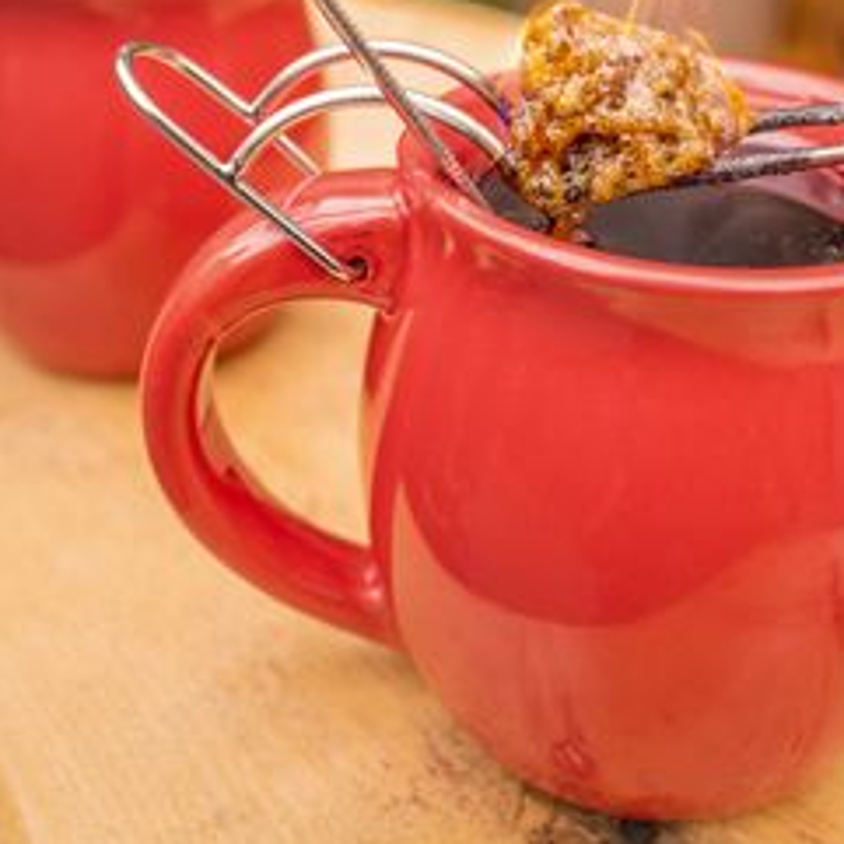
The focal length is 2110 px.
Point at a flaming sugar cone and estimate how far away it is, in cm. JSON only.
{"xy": [614, 110], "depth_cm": 30.9}
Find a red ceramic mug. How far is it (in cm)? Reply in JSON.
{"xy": [621, 471], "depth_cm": 29.4}
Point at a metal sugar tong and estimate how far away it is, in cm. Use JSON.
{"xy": [429, 117], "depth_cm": 31.7}
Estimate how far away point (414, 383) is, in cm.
31.2
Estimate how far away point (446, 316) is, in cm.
30.7
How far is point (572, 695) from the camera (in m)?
0.31
